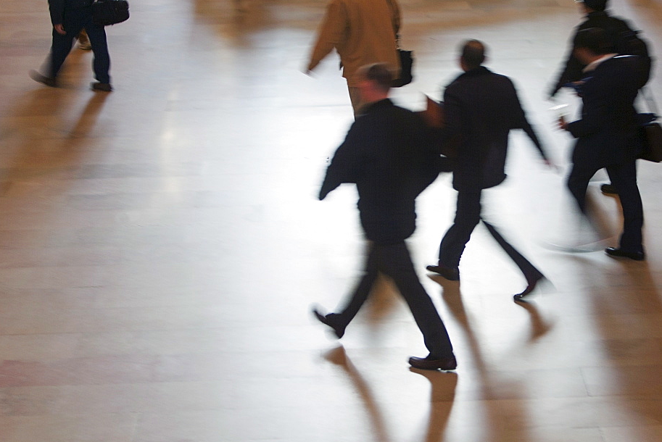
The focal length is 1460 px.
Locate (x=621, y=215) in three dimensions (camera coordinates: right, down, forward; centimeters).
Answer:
(176, -3, 879)

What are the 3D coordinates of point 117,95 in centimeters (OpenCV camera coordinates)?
(-174, -102, 1182)

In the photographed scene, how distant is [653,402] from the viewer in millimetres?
6277

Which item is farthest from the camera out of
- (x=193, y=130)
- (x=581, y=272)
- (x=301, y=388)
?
(x=193, y=130)

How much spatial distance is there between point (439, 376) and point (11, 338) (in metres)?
2.19

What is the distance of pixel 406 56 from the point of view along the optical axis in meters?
9.07

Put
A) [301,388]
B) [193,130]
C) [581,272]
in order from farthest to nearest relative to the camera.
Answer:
[193,130] → [581,272] → [301,388]

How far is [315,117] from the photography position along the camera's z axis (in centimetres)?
1105

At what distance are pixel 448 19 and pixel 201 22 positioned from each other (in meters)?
2.43

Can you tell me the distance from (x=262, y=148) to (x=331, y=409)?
4217mm

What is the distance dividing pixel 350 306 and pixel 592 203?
2.75 m

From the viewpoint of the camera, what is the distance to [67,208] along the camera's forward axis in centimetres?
919

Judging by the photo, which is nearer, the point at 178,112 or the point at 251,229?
the point at 251,229

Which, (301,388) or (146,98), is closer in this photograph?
(301,388)

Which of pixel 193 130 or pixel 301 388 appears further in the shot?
pixel 193 130

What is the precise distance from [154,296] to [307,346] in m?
1.10

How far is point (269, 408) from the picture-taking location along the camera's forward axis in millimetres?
6401

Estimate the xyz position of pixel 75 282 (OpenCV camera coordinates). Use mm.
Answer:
(-1405, 337, 8013)

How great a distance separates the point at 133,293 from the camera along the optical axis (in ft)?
25.7

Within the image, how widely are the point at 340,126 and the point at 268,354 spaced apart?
13.4 feet

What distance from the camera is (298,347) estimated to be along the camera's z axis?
7077mm

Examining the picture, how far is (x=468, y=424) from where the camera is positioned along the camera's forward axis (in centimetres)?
618

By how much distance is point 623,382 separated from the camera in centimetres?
650
